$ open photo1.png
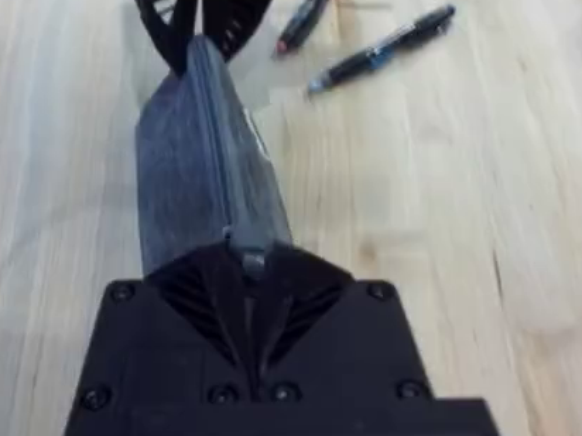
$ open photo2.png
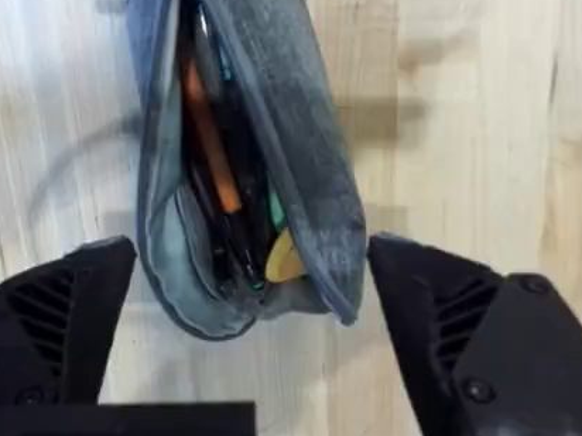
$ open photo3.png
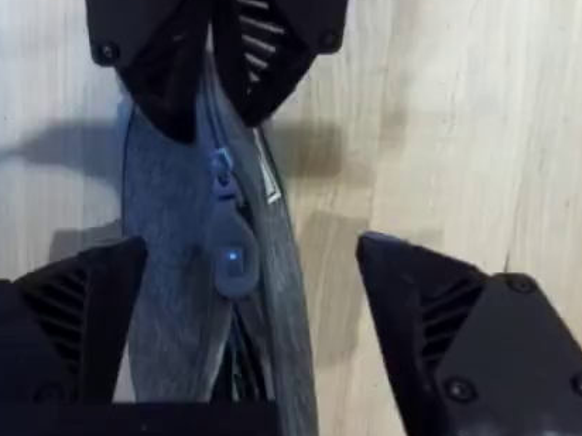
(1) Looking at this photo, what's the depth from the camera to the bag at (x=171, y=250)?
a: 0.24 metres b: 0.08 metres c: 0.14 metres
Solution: a: 0.24 metres
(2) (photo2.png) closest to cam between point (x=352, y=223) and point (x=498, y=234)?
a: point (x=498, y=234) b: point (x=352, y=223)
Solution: b: point (x=352, y=223)
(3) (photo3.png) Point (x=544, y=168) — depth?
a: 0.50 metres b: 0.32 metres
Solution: b: 0.32 metres
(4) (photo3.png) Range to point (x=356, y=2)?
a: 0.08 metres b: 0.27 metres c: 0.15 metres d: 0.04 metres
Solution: b: 0.27 metres
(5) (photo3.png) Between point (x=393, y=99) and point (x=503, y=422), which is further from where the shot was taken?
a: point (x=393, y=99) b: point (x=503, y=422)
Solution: a: point (x=393, y=99)
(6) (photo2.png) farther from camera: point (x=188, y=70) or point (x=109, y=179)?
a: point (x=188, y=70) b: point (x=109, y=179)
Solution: b: point (x=109, y=179)
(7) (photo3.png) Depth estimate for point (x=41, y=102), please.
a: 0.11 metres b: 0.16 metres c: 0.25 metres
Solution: c: 0.25 metres
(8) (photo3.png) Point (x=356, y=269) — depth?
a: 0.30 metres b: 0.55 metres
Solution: a: 0.30 metres
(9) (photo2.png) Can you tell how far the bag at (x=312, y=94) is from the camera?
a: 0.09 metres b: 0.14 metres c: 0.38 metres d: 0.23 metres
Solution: d: 0.23 metres
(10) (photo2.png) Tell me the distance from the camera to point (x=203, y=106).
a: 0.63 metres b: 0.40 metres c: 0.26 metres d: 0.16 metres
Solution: c: 0.26 metres
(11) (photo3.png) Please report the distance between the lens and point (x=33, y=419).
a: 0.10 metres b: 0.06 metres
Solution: a: 0.10 metres
